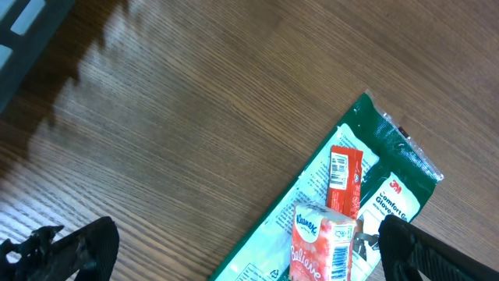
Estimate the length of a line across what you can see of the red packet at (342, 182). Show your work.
Physical size ≈ 2.8 cm
Opposite edges: (330, 181), (360, 184)
Apparent size = √((360 - 330)² + (184 - 181)²) = 30 px
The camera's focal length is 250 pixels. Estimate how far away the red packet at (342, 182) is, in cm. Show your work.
Distance from the camera = focal length · physical size / apparent size = 250 · 2.8 / 30 = 23.3 cm
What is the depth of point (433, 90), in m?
0.277
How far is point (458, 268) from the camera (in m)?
0.063
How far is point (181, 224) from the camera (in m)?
0.225
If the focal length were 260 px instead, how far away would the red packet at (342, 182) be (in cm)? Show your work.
Distance from the camera = focal length · physical size / apparent size = 260 · 2.8 / 30 = 24.3 cm
